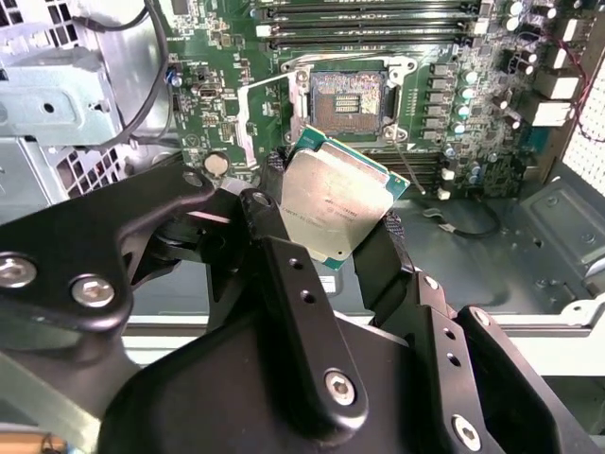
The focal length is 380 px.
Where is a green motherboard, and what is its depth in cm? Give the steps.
Pixel: (457, 85)
Opposite edges: (174, 99), (571, 99)
Apparent size = 571 − 174 = 397 px
True size ≈ 30.0 cm
Distance = focal length × true size / apparent size = 380 × 30.0 / 397 = 28.7 cm
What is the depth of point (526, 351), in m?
0.240
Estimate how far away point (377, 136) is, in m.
0.315
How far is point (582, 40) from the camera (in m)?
0.254
